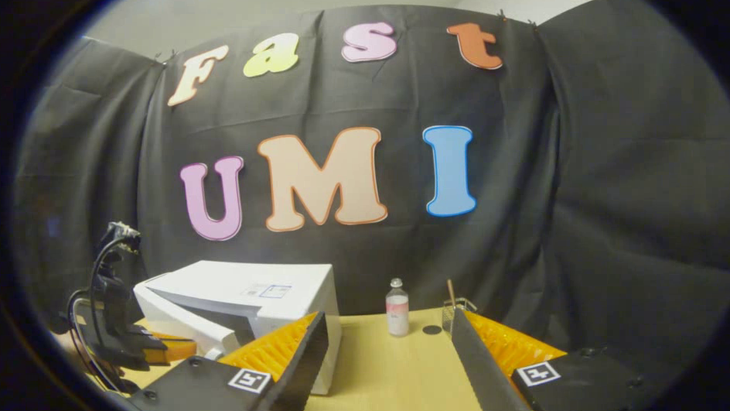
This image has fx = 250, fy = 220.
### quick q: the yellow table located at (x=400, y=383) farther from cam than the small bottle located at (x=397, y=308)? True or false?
false

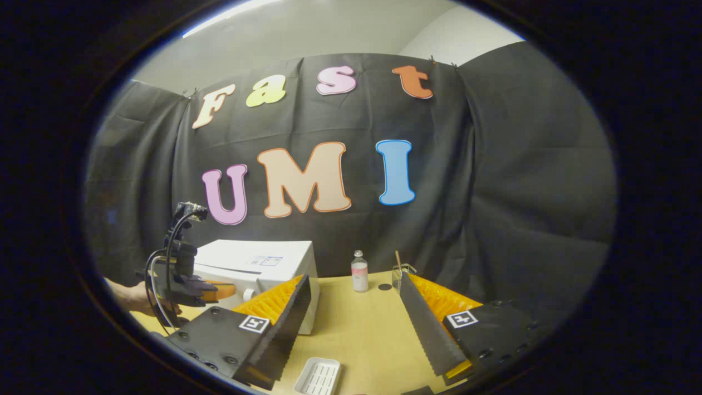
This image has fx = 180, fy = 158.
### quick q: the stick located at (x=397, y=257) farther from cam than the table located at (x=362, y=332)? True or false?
true

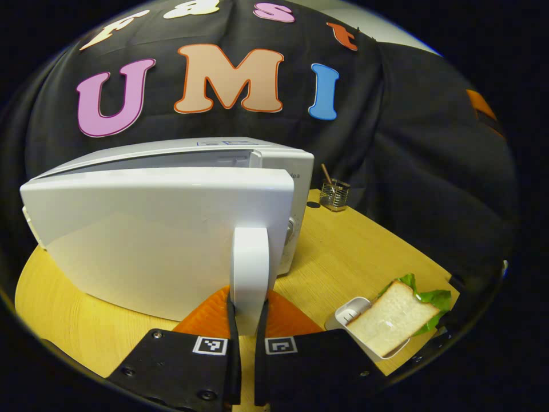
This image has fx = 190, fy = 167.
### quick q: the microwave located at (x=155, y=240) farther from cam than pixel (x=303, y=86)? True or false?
false

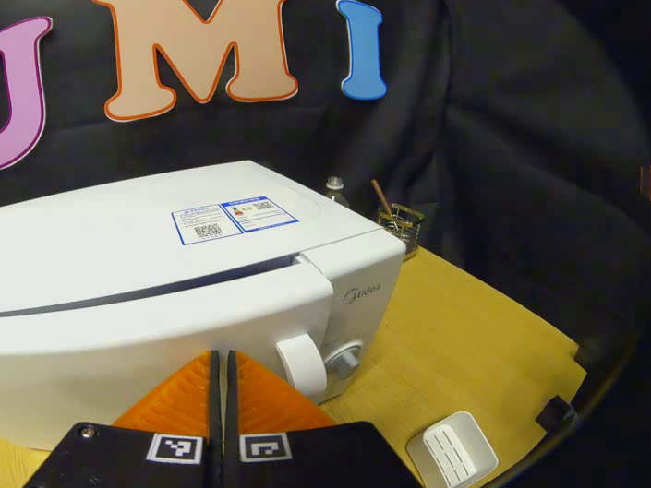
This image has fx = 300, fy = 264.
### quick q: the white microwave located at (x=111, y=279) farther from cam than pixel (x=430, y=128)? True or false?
false

